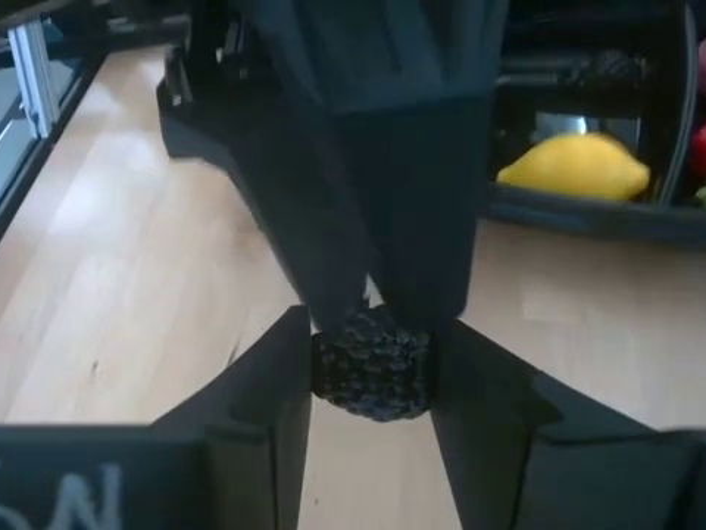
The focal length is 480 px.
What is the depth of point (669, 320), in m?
0.209
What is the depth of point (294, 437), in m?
0.082
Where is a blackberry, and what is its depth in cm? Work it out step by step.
Location: (369, 367)
Edge pixels: (372, 308), (372, 418)
Apparent span = 418 - 308 = 110 px
Actual span: about 2.2 cm
Distance from the camera = focal length * actual span / apparent span = 480 * 2.2 / 110 = 9.6 cm
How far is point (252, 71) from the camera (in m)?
0.129
